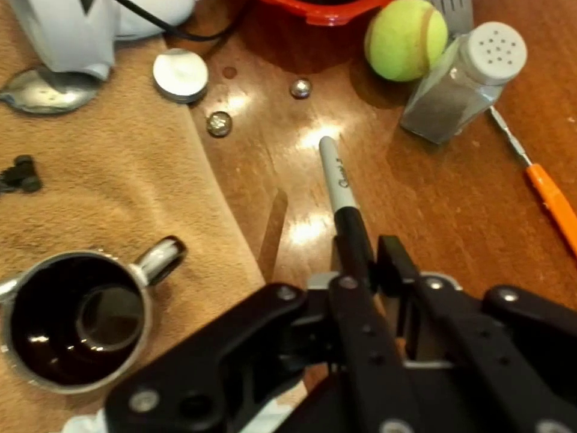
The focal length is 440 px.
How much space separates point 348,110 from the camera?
374 mm

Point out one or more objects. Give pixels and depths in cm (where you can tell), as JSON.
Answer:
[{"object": "glass shaker", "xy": [461, 85]}, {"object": "tennis ball", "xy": [406, 38], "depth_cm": 33.4}, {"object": "marker", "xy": [342, 192], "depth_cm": 19.9}]

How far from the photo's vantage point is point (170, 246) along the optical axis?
247 mm

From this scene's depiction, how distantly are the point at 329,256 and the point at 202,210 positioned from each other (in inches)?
4.11

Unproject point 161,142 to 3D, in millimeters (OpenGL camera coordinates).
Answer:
(-99, 58, -341)

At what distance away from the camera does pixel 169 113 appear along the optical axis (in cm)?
34.8

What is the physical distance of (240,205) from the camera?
0.345 metres

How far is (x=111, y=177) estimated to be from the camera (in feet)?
1.071

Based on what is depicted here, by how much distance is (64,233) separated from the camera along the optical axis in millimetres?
313

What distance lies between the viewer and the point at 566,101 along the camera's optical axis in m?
0.406

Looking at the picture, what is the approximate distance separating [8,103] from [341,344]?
0.341 m

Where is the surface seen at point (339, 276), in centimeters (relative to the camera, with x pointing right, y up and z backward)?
(1.5, -1.8, -13.1)

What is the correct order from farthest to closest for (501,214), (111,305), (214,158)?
(501,214) > (214,158) > (111,305)

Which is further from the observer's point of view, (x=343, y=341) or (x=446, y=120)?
(x=446, y=120)

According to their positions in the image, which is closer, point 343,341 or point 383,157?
point 343,341

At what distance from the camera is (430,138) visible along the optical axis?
37.4 cm

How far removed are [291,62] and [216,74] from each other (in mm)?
65
